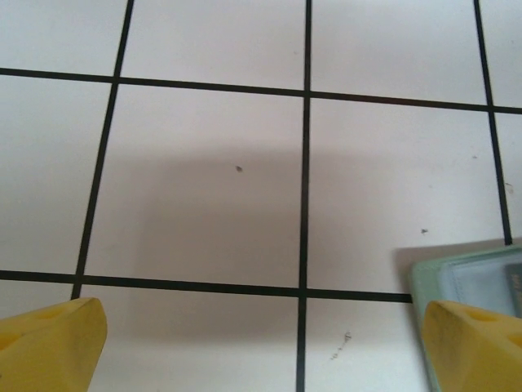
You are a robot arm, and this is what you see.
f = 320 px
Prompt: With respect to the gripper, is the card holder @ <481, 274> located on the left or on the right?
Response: Right

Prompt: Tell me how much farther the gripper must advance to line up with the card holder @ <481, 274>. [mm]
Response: Approximately 50 mm

